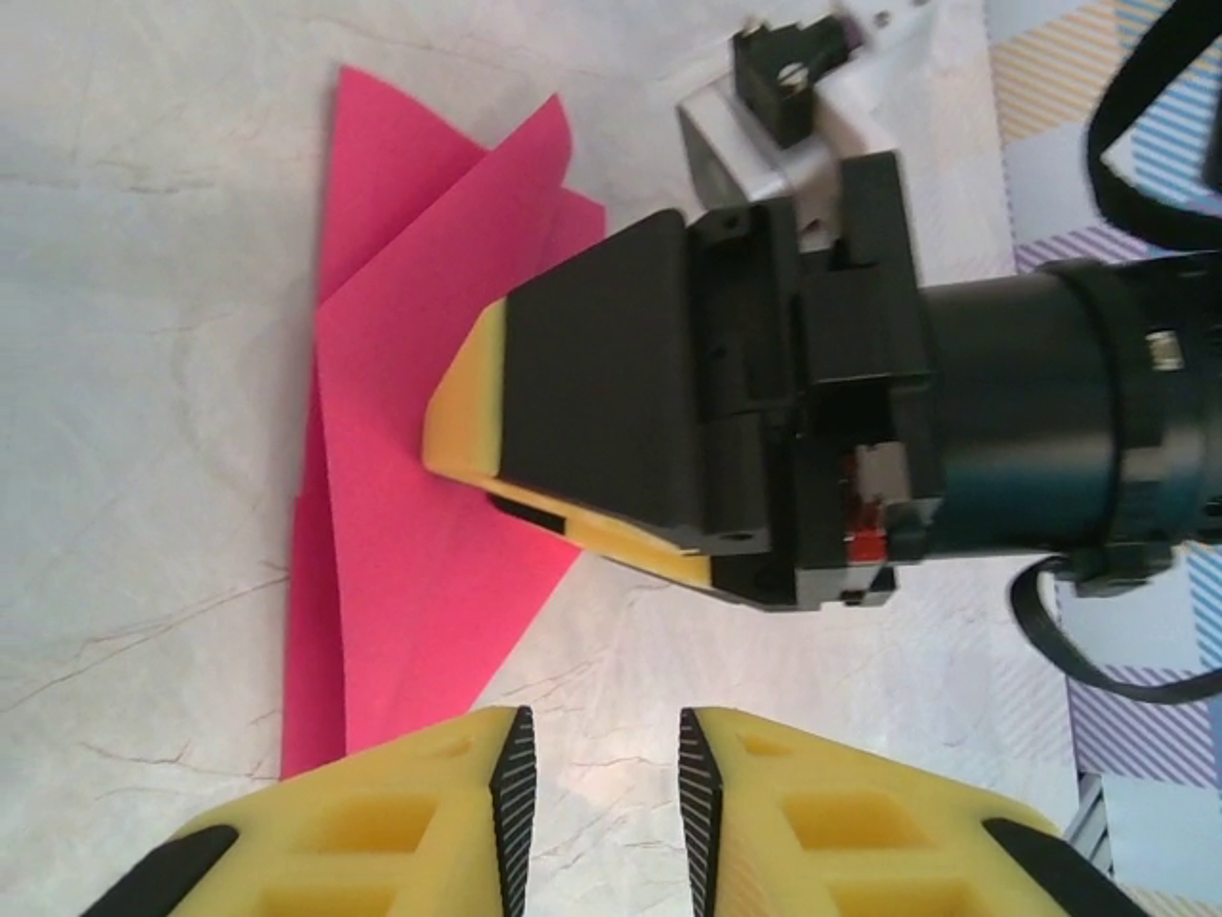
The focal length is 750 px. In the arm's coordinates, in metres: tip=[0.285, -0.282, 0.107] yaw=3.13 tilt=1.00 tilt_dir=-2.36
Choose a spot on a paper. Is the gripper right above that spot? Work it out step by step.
Paper: pixel (417, 583)
Where the gripper would land: (284, 693)
Gap right in the picture: about 0.028 m
Gap up in the picture: about 0.023 m
Picture right, in the arm's axes = (cos(yaw), sin(yaw)) = (cos(3.13), sin(3.13)) = (-1.000, 0.012)
Picture up, in the arm's axes = (-sin(yaw), cos(yaw)) = (-0.012, -1.000)
Move = gap right * picture right + gap up * picture up = 0.028 * (-1.000, 0.012) + 0.023 * (-0.012, -1.000) = (-0.028, -0.023) m
Goal = tip + move = (0.285, -0.282) + (-0.028, -0.023) = (0.257, -0.305) m
Length of the move = sqrt((-0.028)^2 + (-0.023)^2) = 0.036 m
Lined up (within 0.02 m)? 0.036 >= 0.02, so no
